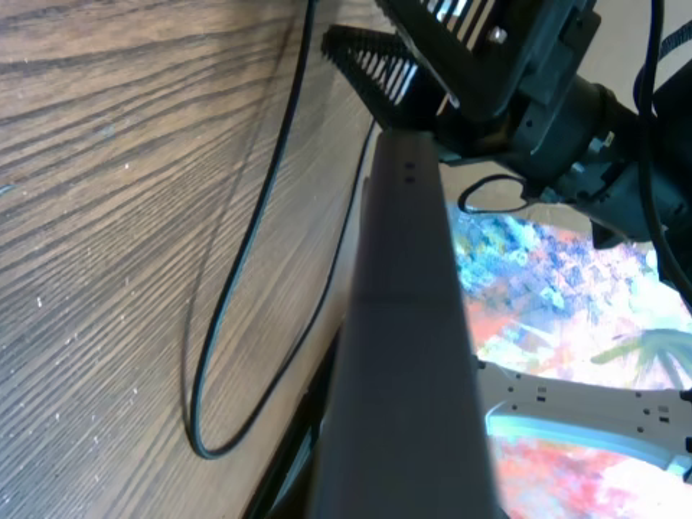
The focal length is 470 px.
Checking: how far is point (x=68, y=71) from my camera right now? Give it in cm. -> About 12.6 centimeters.
Checking: how far is point (x=216, y=202) from my camera right now? Give it in cm. -> About 21.7 centimeters.
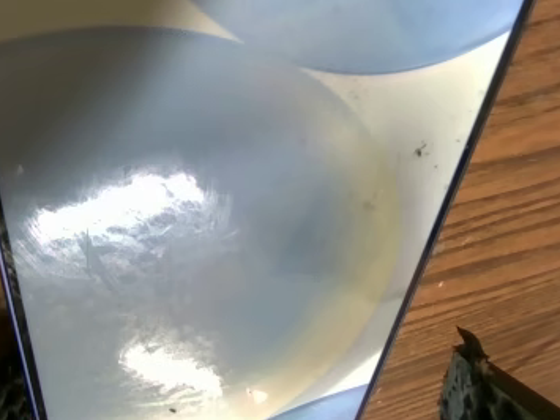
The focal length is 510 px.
Checking: how far is point (x=497, y=351) from my camera right now? Give it in cm. -> About 16.3 centimeters.
Checking: how far is point (x=212, y=248) from my camera right now? Give it in cm. -> About 8.2 centimeters.
